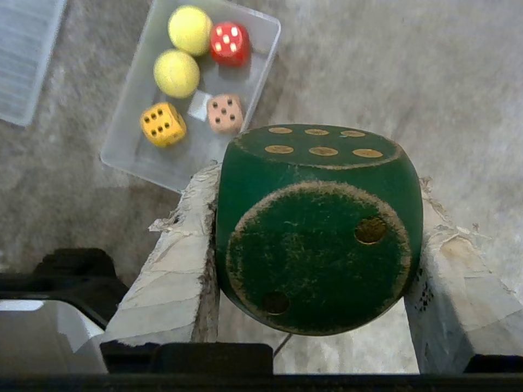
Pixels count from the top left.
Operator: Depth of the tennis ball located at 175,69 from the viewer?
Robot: 49.9cm
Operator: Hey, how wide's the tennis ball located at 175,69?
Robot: 6.6cm
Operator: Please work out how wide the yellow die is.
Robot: 5.8cm
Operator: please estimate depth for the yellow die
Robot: 51.0cm
